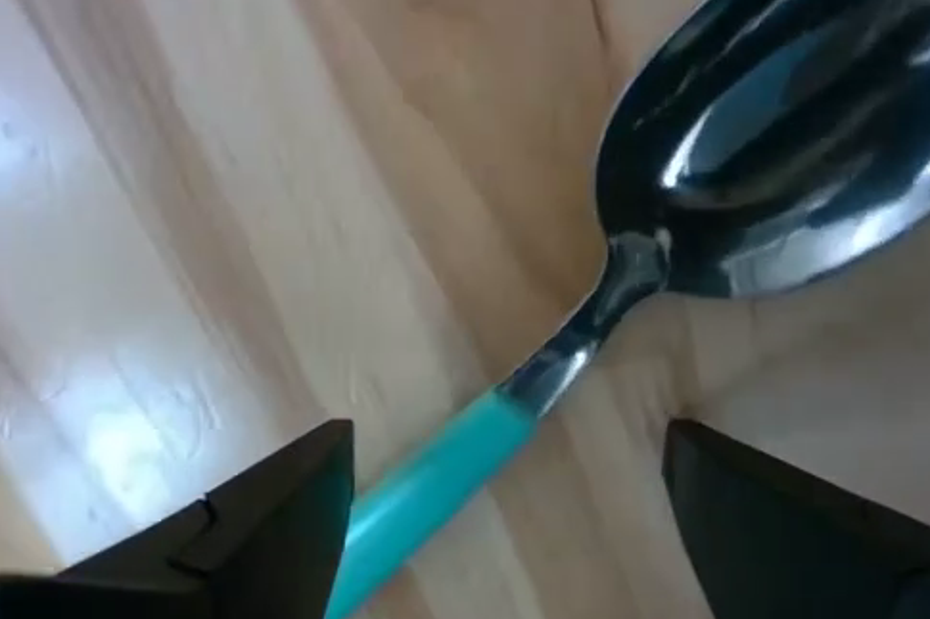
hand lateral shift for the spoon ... right: 0.034 m
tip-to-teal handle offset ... left: 0.017 m; down: 0.010 m; back: 0.001 m
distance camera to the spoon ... 0.073 m
